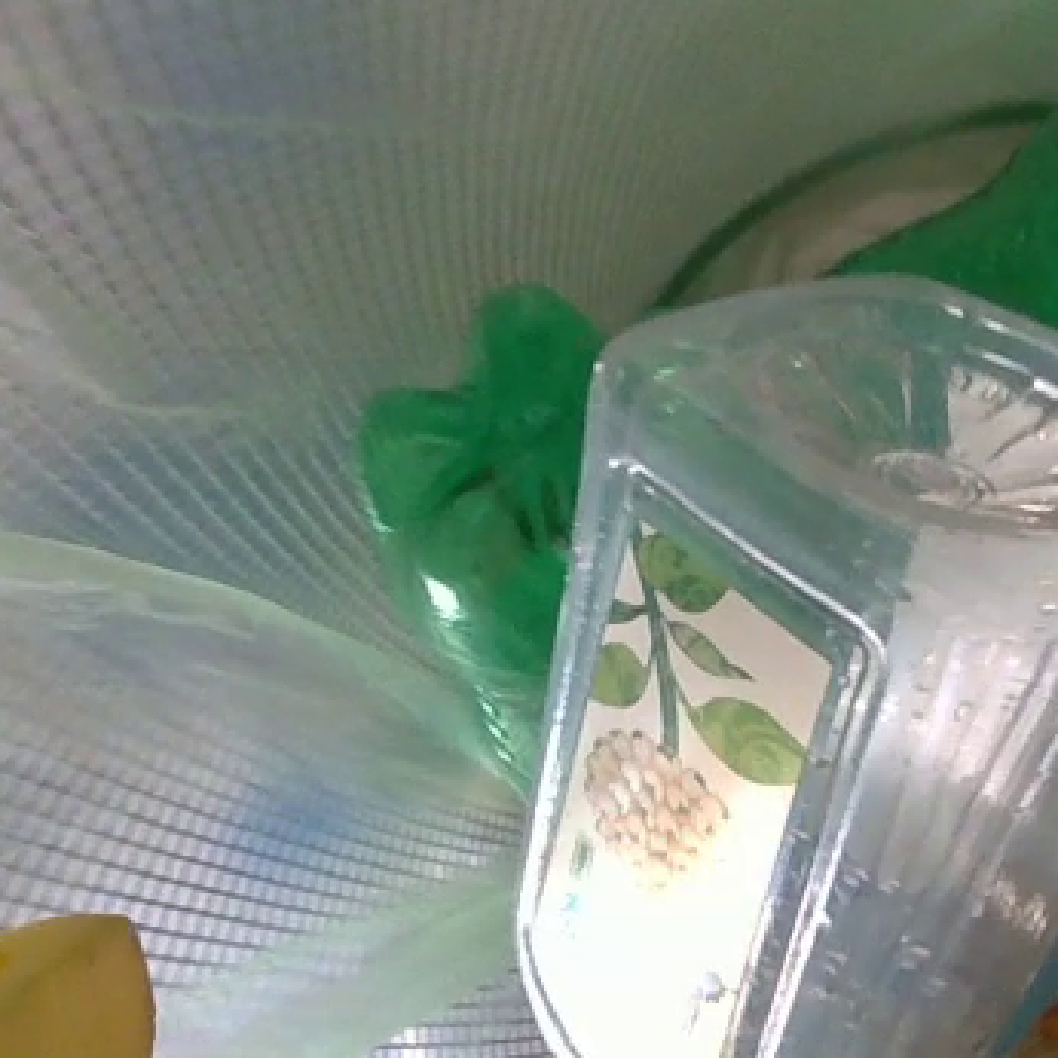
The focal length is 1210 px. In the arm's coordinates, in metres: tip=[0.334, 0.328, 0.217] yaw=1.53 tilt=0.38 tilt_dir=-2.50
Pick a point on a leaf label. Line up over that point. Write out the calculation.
Leaf label: pixel (723, 821)
Where the gripper would land: (713, 855)
Gap right in the image ≈ 0.001 m
Gap up in the image ≈ 0.004 m
Image right, in the arm's axes = (cos(yaw), sin(yaw)) = (cos(1.53), sin(1.53)) = (0.041, 0.999)
Image up, in the arm's axes = (-sin(yaw), cos(yaw)) = (-0.999, 0.041)
Move = gap right · image right + gap up · image up = 0.001 · (0.041, 0.999) + 0.004 · (-0.999, 0.041) = (-0.004, 0.001) m
Target = tip + move = (0.334, 0.328) + (-0.004, 0.001) = (0.330, 0.329) m
Distance to move = √((-0.004)² + 0.001²) = 0.004 m
Already lined up (within 0.02 m)? 0.004 < 0.02, so yes
